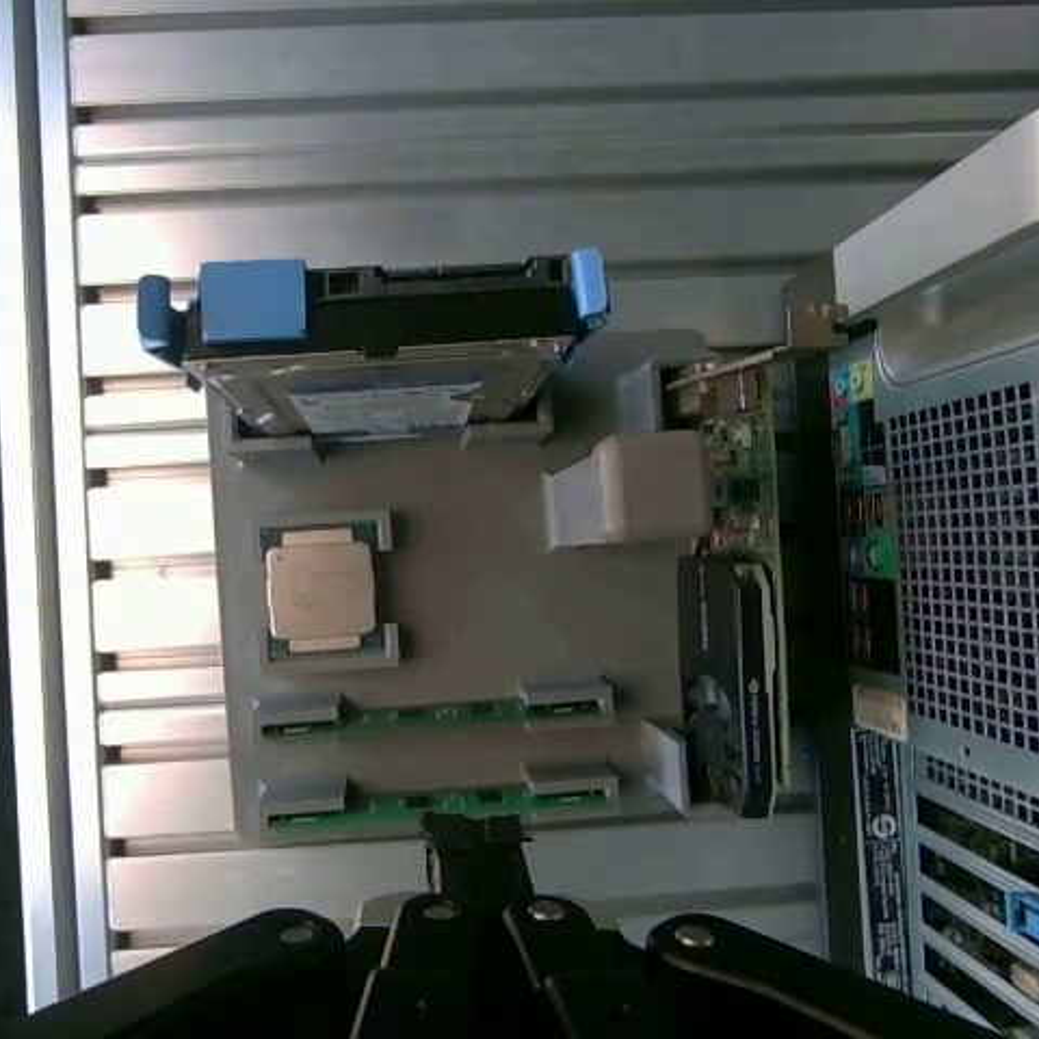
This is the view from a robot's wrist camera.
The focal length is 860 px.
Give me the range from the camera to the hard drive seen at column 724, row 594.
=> Roughly 11.9 inches.
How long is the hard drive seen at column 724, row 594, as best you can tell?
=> About 3.5 inches.
